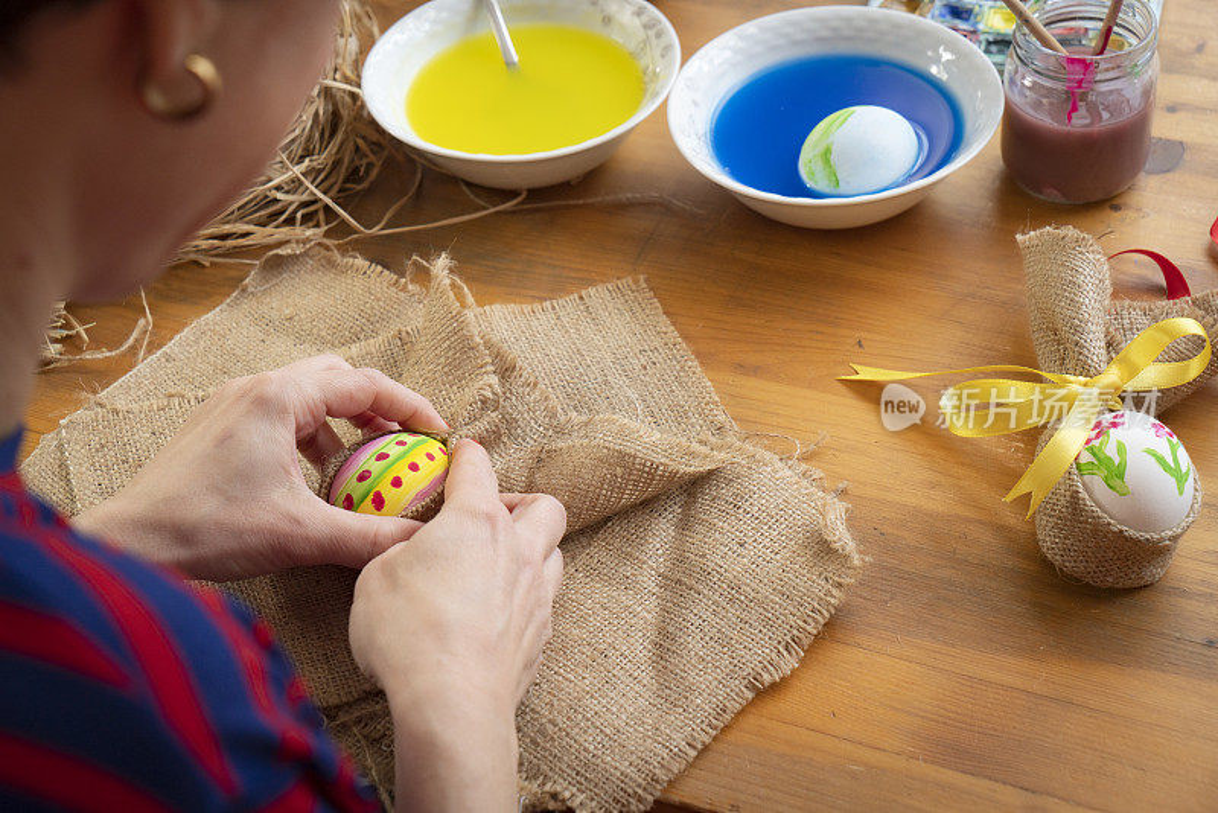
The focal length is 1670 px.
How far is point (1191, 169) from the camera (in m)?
0.747
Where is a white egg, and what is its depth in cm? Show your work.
Pixel: (859, 151)
Opposite edges: (800, 166), (917, 136)
Span in pixels = √((917 - 800)² + (166 - 136)²) = 121 px
True span ≈ 5.2 cm
Distance = focal length · true span / span in pixels = 1670 · 5.2 / 121 = 71.8 cm
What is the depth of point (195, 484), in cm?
60.4
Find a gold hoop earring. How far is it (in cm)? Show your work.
Pixel: (195, 108)
Opposite edges: (149, 111), (218, 72)
Span in pixels = √((218 - 149)² + (111 - 72)²) = 79 px
True span ≈ 2.1 cm
Distance = focal length · true span / span in pixels = 1670 · 2.1 / 79 = 44.4 cm
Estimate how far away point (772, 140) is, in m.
0.762
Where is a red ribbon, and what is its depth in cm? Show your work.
Pixel: (1168, 268)
Opposite edges: (1113, 255), (1183, 274)
Span in pixels = √((1183 - 1113)² + (274 - 255)²) = 73 px
True span ≈ 3.0 cm
Distance = focal length · true span / span in pixels = 1670 · 3.0 / 73 = 68.6 cm
